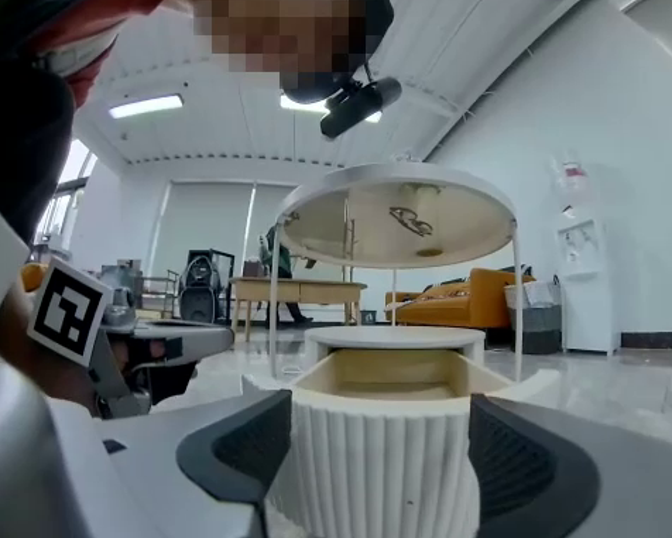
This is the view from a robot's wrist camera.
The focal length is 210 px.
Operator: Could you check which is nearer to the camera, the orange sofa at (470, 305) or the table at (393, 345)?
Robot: Looking at the orange sofa at (470, 305) and the table at (393, 345), the camera sits closer to the table.
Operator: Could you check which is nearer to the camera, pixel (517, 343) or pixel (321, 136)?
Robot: Looking at pixel (517, 343) and pixel (321, 136), the camera sits closer to pixel (517, 343).
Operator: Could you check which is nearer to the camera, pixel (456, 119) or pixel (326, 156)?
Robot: Looking at pixel (456, 119) and pixel (326, 156), the camera sits closer to pixel (456, 119).
